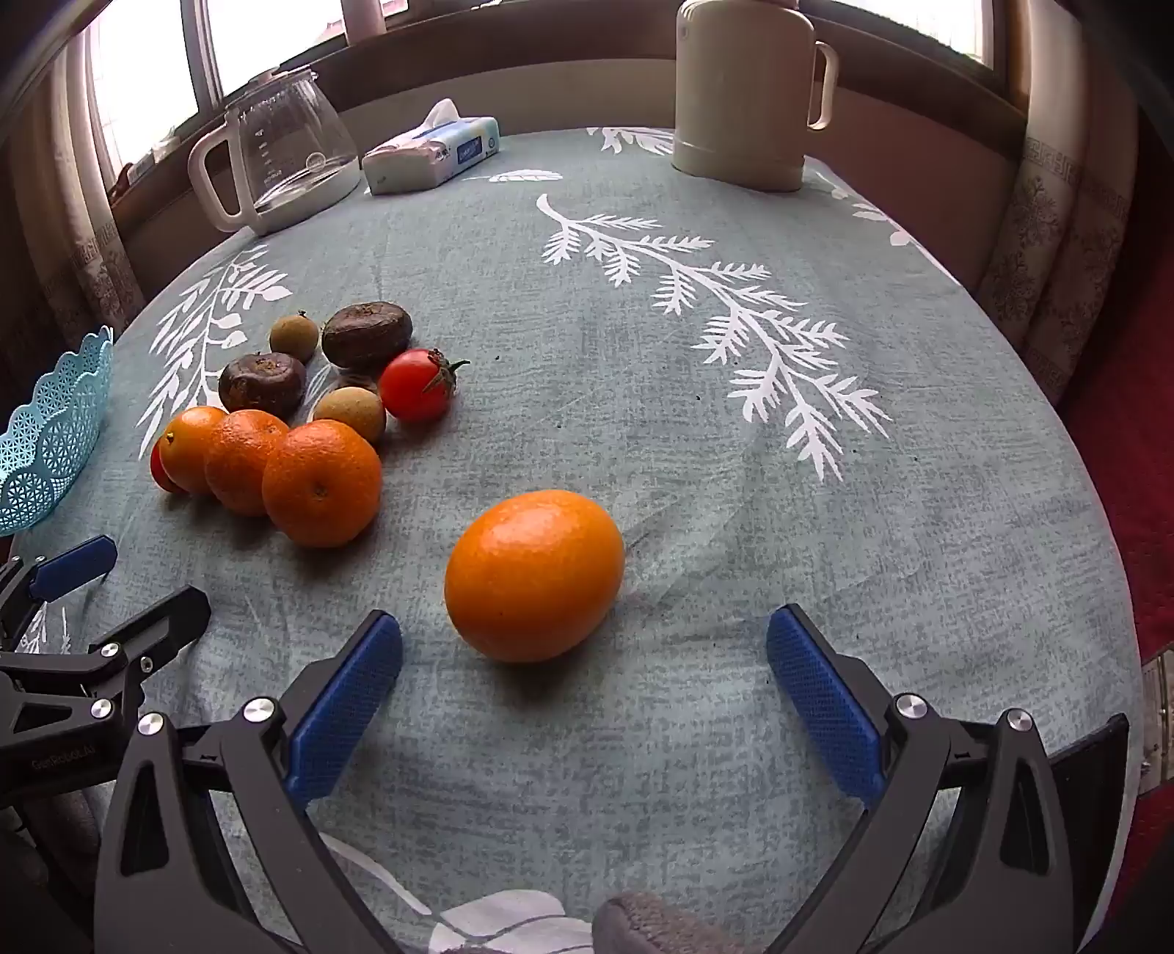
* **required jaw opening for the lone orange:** 0.043m.
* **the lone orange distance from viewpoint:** 0.090m.
